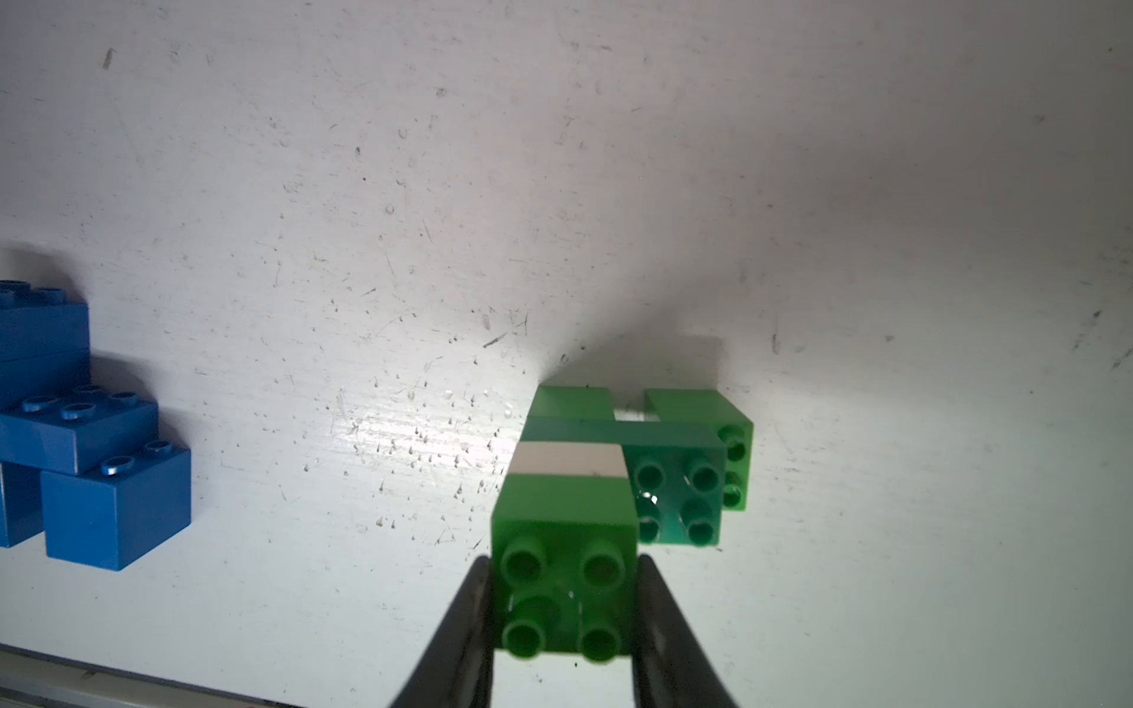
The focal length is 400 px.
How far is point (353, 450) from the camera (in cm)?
18.5
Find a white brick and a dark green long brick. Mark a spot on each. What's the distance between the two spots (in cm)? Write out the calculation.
White brick: pixel (570, 458), depth ≈ 11.0 cm
Dark green long brick: pixel (674, 491), depth ≈ 12.3 cm
Offset across the image ≈ 3.5 cm
Depth offset = 12.3 - 11.0 = 1.3 cm
Straight-line distance = √(offset across the image² + depth offset²) = √(3.5² + 1.3²) = 3.7 cm
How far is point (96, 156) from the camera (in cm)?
16.5
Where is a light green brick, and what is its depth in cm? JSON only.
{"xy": [567, 514], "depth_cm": 8.6}
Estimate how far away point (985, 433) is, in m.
0.173
